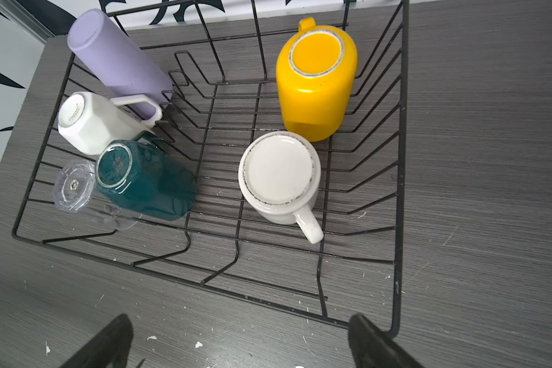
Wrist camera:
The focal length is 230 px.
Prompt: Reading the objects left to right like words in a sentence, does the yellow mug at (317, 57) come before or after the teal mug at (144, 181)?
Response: after

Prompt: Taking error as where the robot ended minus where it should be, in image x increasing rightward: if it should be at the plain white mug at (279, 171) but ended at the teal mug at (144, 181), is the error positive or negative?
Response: negative

